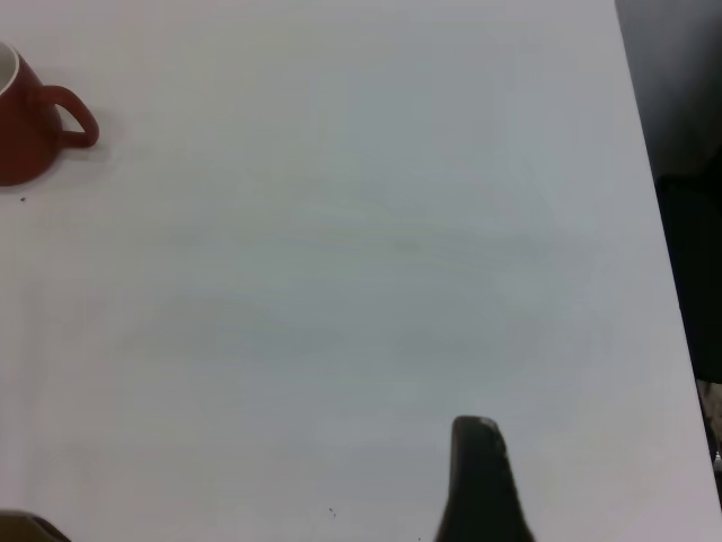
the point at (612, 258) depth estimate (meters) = 0.54
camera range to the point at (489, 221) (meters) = 0.56
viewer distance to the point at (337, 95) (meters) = 0.62
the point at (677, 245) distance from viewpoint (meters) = 0.94
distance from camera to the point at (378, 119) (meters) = 0.61
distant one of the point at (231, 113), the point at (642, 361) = point at (231, 113)
